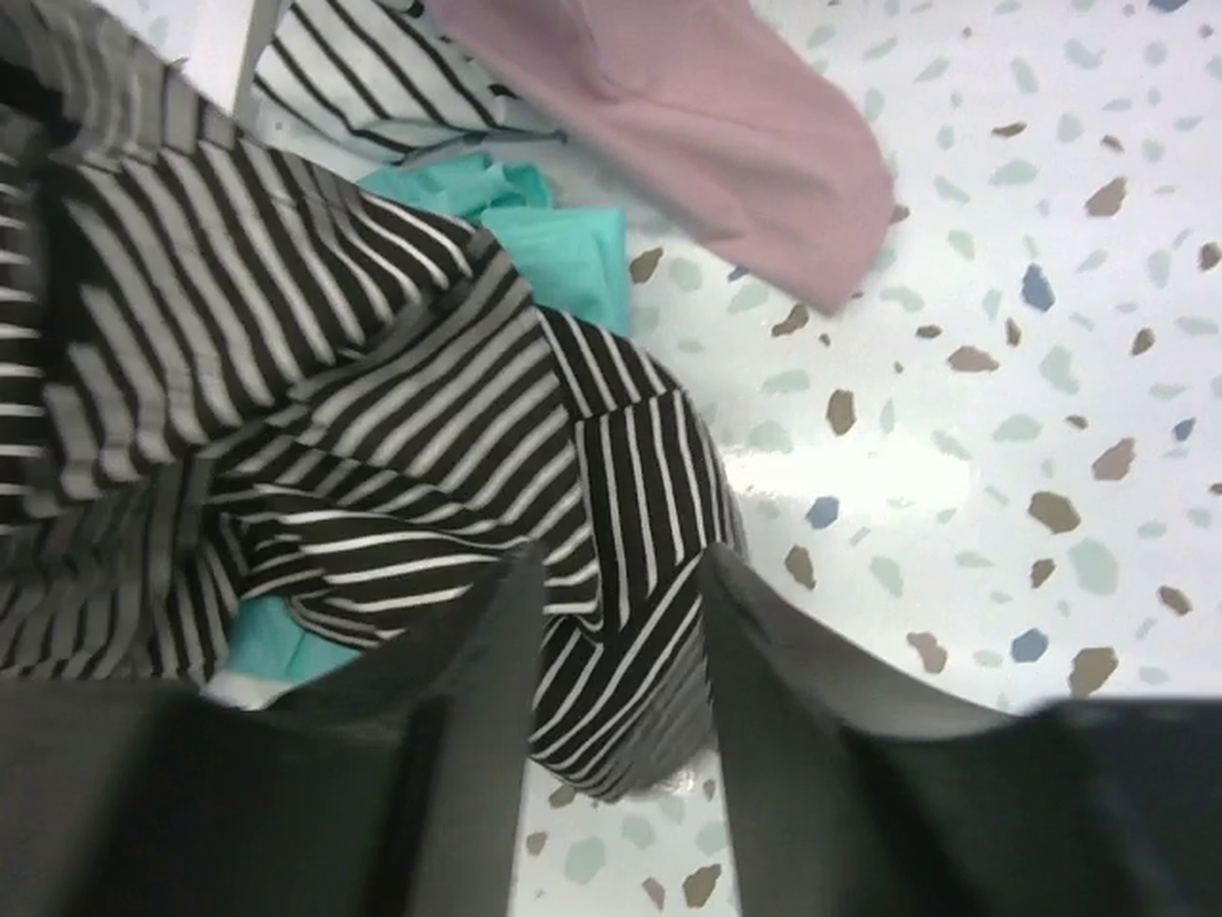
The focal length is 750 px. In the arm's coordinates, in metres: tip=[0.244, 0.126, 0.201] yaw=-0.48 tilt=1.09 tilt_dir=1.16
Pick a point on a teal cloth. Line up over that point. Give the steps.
Teal cloth: pixel (569, 253)
Spot straight below the gripper: (685, 600)
Gap right in the picture ≈ -0.041 m
Gap up in the picture ≈ 0.139 m
Picture right, in the arm's axes = (cos(yaw), sin(yaw)) = (cos(-0.48), sin(-0.48)) = (0.887, -0.462)
Picture up, in the arm's axes = (-sin(yaw), cos(yaw)) = (0.462, 0.887)
Move = gap right · picture right + gap up · picture up = -0.041 · (0.887, -0.462) + 0.139 · (0.462, 0.887) = (0.028, 0.142) m
Target = tip + move = (0.244, 0.126) + (0.028, 0.142) = (0.272, 0.268) m
Length of the move = √(0.028² + 0.142²) = 0.145 m
Lined up before moving (within 0.02 m)? 0.145 ≥ 0.02, so no
